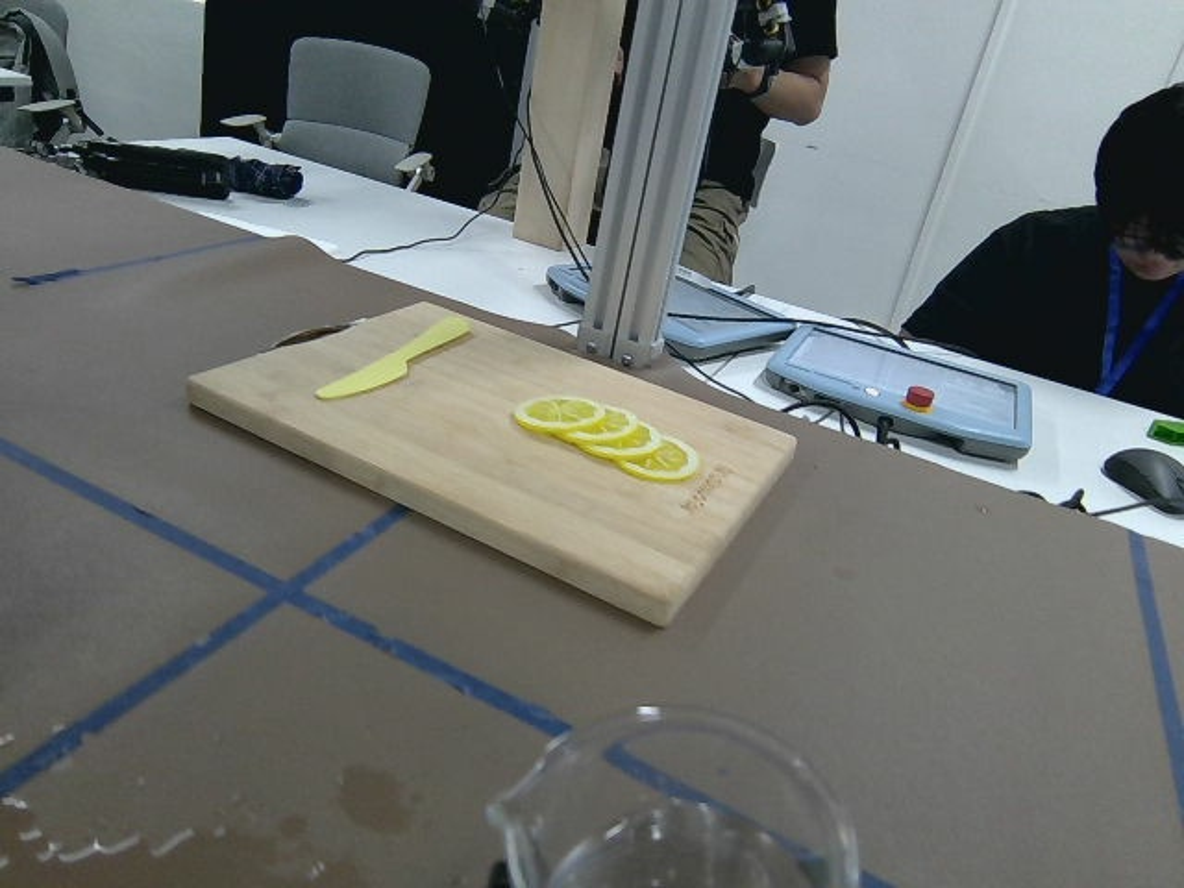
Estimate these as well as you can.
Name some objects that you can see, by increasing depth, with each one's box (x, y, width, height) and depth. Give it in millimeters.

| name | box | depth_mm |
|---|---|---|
| wooden cutting board | [189, 303, 607, 322] | 508 |
| yellow lemon slice | [618, 437, 81, 44] | 533 |
| yellow lemon slice | [579, 422, 83, 39] | 538 |
| yellow lemon slice | [561, 405, 77, 39] | 546 |
| yellow lemon slice | [514, 396, 93, 39] | 552 |
| yellow knife | [314, 314, 156, 86] | 580 |
| aluminum profile post | [577, 0, 157, 368] | 601 |
| gray office chair | [222, 37, 211, 154] | 2655 |

